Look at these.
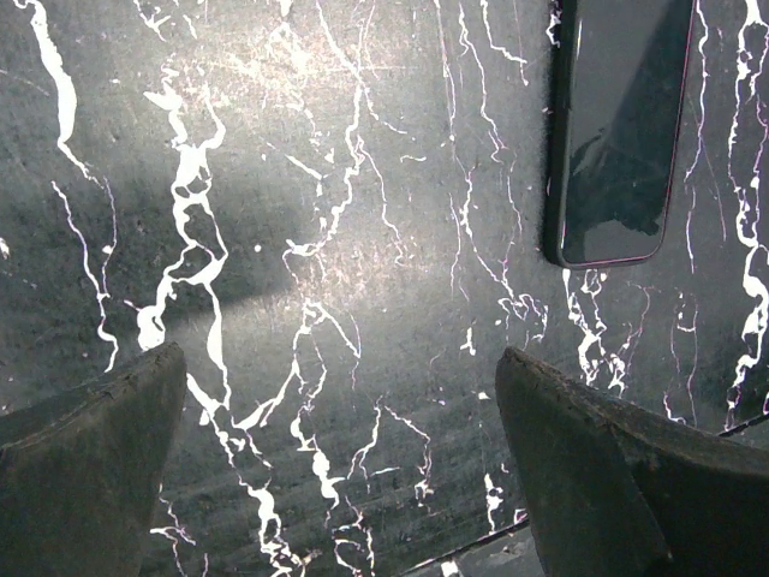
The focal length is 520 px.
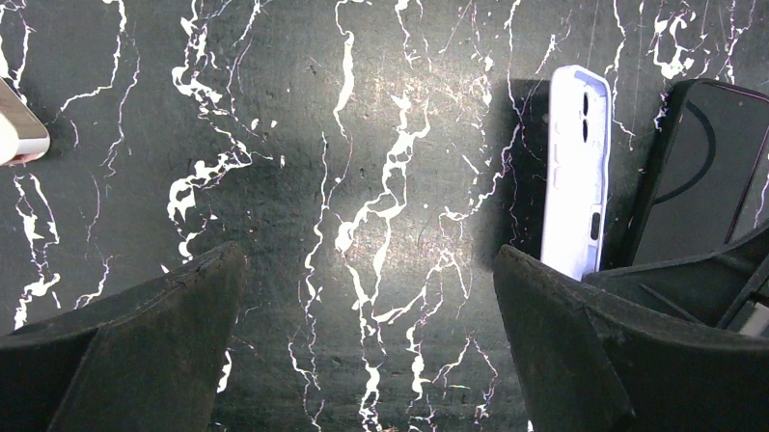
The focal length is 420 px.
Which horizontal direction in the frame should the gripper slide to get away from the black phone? left
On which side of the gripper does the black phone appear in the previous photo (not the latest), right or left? right
